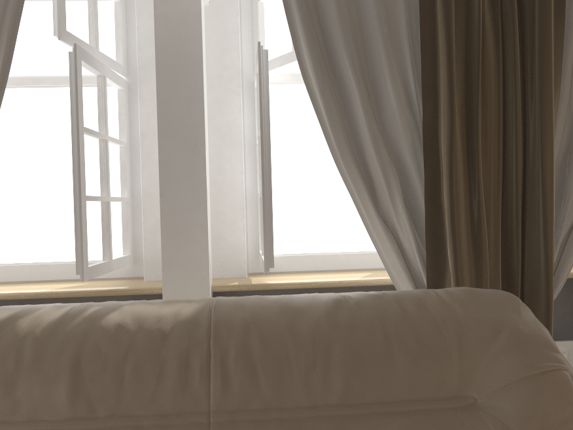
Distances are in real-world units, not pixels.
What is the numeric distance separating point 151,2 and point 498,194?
1839 mm

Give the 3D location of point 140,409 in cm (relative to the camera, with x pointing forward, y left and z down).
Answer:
(134, 34, 45)

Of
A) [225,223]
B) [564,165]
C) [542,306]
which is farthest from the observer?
[225,223]

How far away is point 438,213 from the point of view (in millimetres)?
2118

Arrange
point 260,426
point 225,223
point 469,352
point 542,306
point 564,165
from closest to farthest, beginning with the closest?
1. point 260,426
2. point 469,352
3. point 542,306
4. point 564,165
5. point 225,223

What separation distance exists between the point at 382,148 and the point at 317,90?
32 cm

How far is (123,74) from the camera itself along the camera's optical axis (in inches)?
112

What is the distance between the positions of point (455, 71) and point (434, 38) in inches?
5.7

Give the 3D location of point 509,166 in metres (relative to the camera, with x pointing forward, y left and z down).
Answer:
(2.15, -0.82, -0.18)

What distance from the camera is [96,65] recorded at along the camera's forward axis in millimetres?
2437

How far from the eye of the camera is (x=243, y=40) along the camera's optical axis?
2946 mm

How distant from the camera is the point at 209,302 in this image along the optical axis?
5.12 ft

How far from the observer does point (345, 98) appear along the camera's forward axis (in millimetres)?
2199

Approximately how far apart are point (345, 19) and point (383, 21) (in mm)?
146

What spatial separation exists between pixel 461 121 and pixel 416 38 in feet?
1.17

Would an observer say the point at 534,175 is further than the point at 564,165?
No

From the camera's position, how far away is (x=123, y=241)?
9.42 feet

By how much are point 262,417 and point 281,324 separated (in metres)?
0.23

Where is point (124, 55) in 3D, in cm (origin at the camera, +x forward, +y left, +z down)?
(287, 80, -79)

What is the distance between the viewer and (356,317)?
1.50 meters

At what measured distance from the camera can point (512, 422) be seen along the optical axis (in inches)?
52.8

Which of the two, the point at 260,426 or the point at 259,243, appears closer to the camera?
the point at 260,426

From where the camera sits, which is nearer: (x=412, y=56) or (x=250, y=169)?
(x=412, y=56)
